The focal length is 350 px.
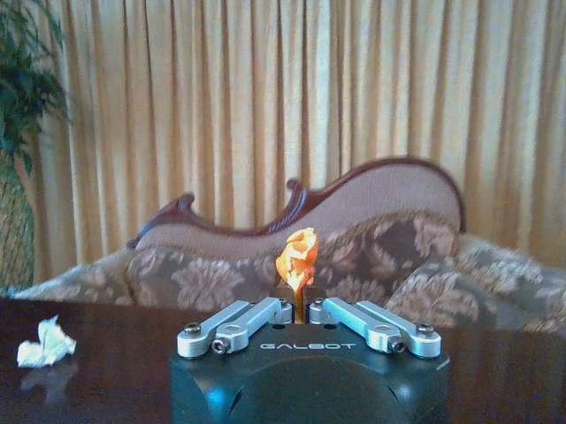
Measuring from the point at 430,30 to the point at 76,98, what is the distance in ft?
7.581

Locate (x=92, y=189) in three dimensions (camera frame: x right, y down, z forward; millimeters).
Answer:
(-1318, -178, 2428)

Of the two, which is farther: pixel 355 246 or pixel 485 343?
pixel 355 246

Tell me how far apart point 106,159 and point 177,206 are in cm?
94.7

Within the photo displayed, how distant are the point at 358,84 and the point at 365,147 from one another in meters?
0.382

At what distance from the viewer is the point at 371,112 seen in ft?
7.028

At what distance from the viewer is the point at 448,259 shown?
132.0cm

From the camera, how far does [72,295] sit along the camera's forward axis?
4.164 feet

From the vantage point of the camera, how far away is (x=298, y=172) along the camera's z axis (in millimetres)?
2181

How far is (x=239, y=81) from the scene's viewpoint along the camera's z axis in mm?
2178

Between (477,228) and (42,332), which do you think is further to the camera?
(477,228)

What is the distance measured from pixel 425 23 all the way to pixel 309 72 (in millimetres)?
728

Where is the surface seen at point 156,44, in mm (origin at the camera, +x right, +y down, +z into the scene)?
(-791, -1102, 2222)

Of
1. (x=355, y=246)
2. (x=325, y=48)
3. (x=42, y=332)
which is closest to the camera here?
(x=42, y=332)

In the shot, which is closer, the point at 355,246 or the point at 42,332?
the point at 42,332

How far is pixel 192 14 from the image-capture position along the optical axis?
215.9 centimetres

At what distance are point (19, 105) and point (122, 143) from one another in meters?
0.658

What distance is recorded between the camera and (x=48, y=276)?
2.533 metres

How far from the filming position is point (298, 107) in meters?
2.122

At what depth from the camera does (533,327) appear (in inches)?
30.92

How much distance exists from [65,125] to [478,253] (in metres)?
2.589

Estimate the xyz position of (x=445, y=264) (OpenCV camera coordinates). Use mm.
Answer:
(529, 160, 1098)

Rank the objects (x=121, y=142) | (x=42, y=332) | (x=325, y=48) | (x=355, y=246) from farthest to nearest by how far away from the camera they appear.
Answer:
(x=121, y=142), (x=325, y=48), (x=355, y=246), (x=42, y=332)
